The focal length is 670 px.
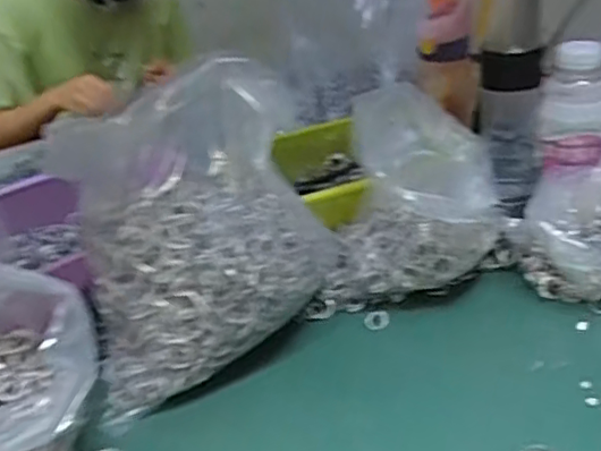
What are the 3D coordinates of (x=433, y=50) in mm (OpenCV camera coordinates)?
(177, -233, 888)

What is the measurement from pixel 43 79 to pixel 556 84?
0.931 m

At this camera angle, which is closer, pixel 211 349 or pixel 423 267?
pixel 211 349

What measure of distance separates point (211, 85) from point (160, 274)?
146 millimetres

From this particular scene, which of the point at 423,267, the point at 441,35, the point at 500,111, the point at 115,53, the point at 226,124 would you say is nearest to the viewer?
the point at 226,124

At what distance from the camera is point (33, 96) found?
123.0 cm

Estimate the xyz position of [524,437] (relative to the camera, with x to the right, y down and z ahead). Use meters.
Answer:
(0.158, 0.150, 0.471)

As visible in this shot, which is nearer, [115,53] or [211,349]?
[211,349]

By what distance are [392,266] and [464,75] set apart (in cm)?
42.9

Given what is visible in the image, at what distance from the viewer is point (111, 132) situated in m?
0.506

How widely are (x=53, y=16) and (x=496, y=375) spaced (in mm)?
993

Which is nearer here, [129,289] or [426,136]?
[129,289]

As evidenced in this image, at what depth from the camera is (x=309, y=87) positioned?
42.15 inches

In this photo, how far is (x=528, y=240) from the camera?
2.144 ft

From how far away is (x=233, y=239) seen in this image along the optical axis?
51.5cm

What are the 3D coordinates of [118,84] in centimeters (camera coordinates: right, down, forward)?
(-36.4, -28.2, 134.4)

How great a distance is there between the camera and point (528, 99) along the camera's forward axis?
2.321 ft

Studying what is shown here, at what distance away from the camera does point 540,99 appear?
0.689 metres

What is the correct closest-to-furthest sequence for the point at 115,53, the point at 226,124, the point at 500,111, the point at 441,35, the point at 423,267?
the point at 226,124
the point at 423,267
the point at 500,111
the point at 441,35
the point at 115,53

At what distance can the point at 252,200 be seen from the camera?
1.732ft

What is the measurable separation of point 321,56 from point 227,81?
0.552 metres

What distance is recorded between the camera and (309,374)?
0.558 meters

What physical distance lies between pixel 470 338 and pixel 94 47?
0.960 meters
